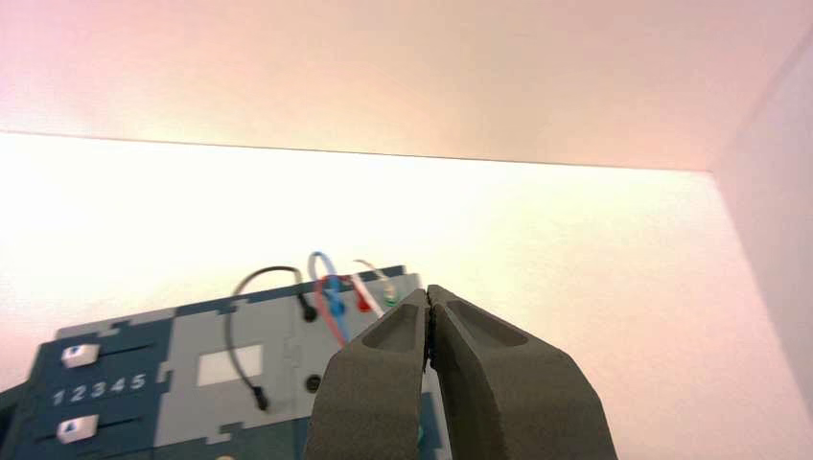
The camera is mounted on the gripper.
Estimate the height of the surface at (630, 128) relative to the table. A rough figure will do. roughly 6 centimeters
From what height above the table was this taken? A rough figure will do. roughly 40 centimeters
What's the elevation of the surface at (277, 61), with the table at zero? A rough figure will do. roughly 13 centimeters
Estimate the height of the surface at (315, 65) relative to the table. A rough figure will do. roughly 13 centimeters
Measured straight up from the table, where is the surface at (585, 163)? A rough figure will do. roughly 0 centimeters
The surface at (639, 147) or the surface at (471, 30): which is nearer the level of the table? the surface at (639, 147)
